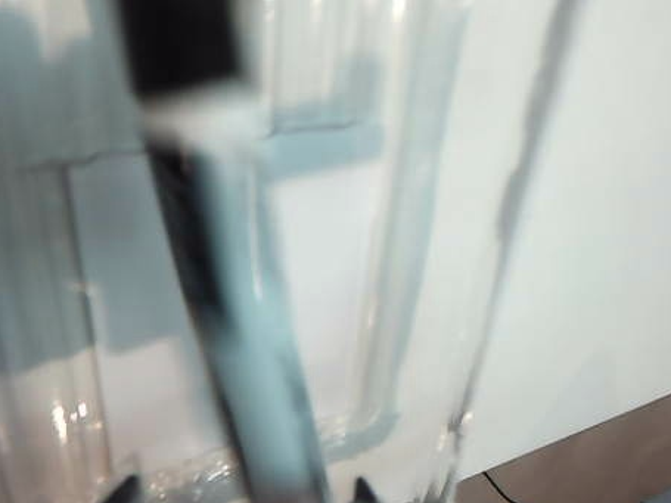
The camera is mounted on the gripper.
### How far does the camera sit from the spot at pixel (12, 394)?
about 12.7 cm

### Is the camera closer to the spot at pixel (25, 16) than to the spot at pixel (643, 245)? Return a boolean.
true

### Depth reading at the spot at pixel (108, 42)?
about 9.9 cm

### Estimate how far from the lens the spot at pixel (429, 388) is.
about 19.3 cm

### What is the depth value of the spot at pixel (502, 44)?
about 13.7 cm

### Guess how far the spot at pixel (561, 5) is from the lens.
about 13.9 cm

